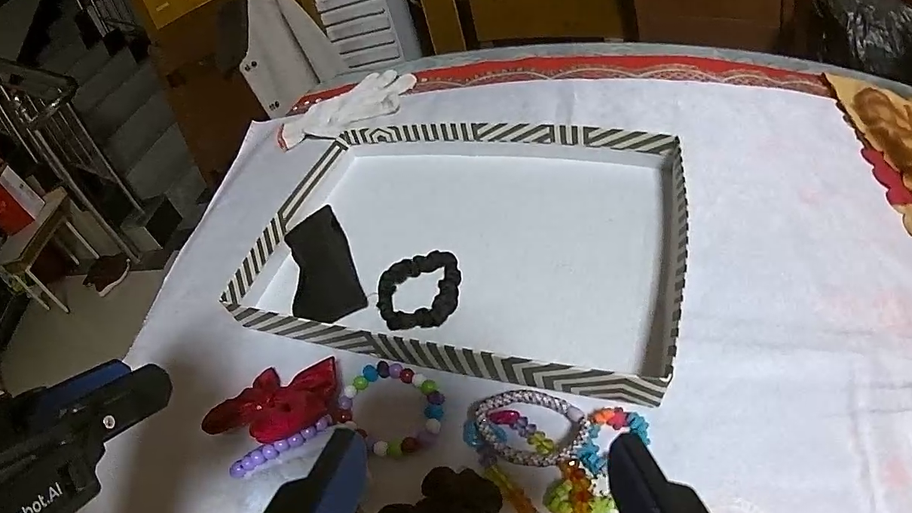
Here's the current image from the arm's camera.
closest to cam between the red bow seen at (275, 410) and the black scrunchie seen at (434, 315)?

red bow

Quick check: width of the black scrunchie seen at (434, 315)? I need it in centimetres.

6

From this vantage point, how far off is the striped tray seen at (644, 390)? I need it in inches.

9

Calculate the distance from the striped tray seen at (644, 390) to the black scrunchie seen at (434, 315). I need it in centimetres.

14

